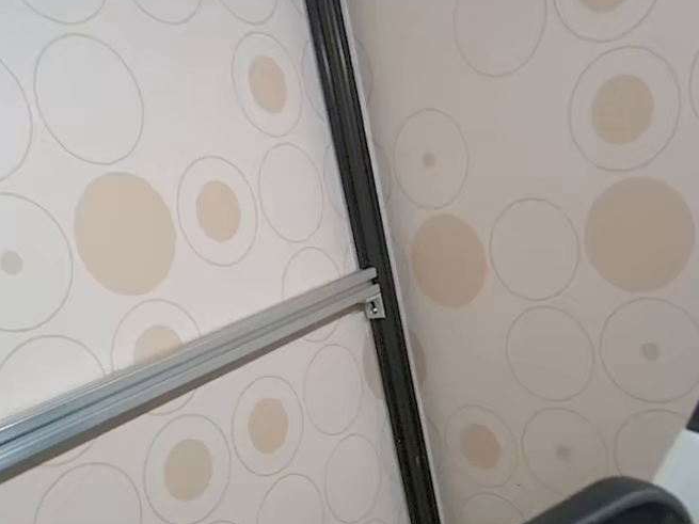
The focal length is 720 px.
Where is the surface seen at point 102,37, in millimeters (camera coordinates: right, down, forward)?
(-224, -184, 684)

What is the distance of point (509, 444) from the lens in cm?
85.4

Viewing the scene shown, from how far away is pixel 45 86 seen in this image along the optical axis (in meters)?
0.636

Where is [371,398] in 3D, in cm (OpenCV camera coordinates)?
(2.8, 16.9, 91.1)

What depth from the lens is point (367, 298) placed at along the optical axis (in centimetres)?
89.5

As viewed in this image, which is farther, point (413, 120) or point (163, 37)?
point (413, 120)

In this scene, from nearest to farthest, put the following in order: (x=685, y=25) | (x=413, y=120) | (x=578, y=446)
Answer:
1. (x=685, y=25)
2. (x=578, y=446)
3. (x=413, y=120)

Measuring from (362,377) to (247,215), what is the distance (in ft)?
0.819

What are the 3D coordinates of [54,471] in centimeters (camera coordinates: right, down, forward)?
(-25.4, 17.0, 59.9)

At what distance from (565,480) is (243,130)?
0.518m

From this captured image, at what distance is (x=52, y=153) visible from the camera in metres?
0.634

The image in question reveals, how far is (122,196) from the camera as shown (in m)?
0.681

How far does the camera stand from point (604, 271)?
29.26 inches

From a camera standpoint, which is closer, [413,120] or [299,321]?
[299,321]

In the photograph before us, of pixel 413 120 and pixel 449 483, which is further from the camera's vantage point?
pixel 449 483

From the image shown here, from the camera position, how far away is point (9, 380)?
581 millimetres

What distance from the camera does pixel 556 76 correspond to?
745 mm

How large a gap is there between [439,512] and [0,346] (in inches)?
23.40

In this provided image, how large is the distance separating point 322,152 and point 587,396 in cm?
40.7

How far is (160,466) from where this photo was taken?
675mm

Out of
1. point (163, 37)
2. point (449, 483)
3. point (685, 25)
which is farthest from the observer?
point (449, 483)

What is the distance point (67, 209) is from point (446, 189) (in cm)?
41.5

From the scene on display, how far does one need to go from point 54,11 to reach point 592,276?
55.9 cm
